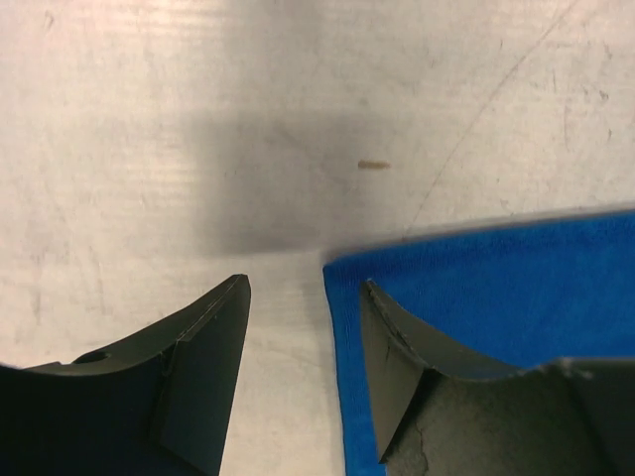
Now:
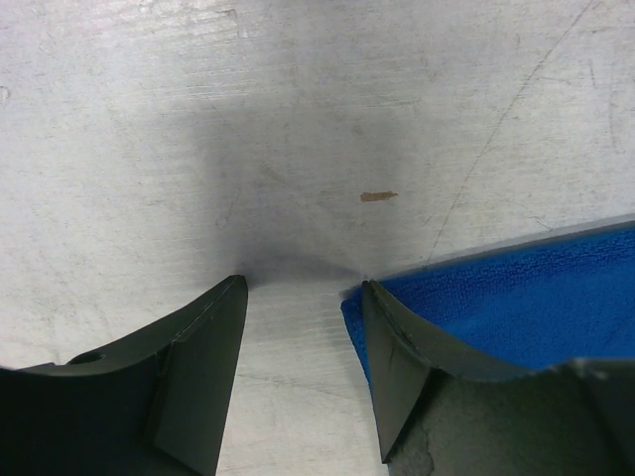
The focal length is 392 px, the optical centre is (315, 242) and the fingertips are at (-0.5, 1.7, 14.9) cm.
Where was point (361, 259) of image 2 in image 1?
[349, 224]
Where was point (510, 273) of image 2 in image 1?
[471, 250]
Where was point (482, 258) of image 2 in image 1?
[452, 234]
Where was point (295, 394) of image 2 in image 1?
[270, 358]
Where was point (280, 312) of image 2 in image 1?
[266, 273]
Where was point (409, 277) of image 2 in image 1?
[389, 248]
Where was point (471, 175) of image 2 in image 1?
[453, 155]
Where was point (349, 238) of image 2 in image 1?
[341, 204]
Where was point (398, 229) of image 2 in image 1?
[386, 199]
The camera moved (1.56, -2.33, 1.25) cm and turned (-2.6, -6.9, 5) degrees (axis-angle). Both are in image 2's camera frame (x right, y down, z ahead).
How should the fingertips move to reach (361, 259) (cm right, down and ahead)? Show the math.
Match in image 1: (349, 224)
Lens distortion: small
Corrected for the turn = (349, 224) rotated by (2.6, 6.9, -5) degrees = (395, 201)
Disparity in y = 201 - 259 = -58 px
Pixels from centre = 201 - 242 = -41 px
Depth = (focal length * move down - pixels from centre * move ahead) / disparity = (392 * (-2.33) - (-41) * 1.25) / (-58) = (-913.36 - (-51.25)) / (-58) = -862.11 / (-58) = 14.9 cm
Right of the camera = (x - centre x) * depth / focal length = (361 - 315) * 14.9 / 392 = 1.7 cm
Down from the camera = (y - centre y) * depth / focal length = (259 - 242) * 14.9 / 392 = 0.6 cm
Offset = (right, down, depth) - fingertips = (1.7, 0.6, 14.9) - (-0.5, 1.7, 14.9) = (2.2, -1.1, 0.0) cm
Between the fingers? maybe
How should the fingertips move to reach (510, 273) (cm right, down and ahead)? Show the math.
Match in image 1: (471, 250)
Lens distortion: small
Corrected for the turn = (471, 250) rotated by (2.6, 6.9, -5) degrees = (528, 216)
Disparity in y = 216 - 273 = -57 px
Pixels from centre = 216 - 242 = -26 px
Depth = (focal length * move down - pixels from centre * move ahead) / disparity = (392 * (-2.33) - (-26) * 1.25) / (-57) = (-913.36 - (-32.5)) / (-57) = -880.86 / (-57) = 15.5 cm
Right of the camera = (x - centre x) * depth / focal length = (510 - 315) * 15.5 / 392 = 7.7 cm
Down from the camera = (y - centre y) * depth / focal length = (273 - 242) * 15.5 / 392 = 1.2 cm
Offset = (right, down, depth) - fingertips = (7.7, 1.2, 15.5) - (-0.5, 1.7, 14.9) = (8.2, -0.5, 0.6) cm
Between the fingers? no
